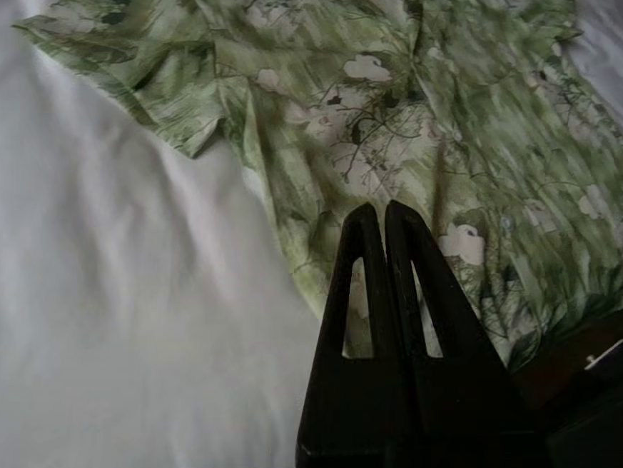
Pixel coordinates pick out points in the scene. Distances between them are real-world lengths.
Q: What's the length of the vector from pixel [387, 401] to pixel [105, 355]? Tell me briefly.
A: 26.8 cm
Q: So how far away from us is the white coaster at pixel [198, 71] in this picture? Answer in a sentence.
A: The camera can't see the white coaster from here.
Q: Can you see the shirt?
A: Yep.
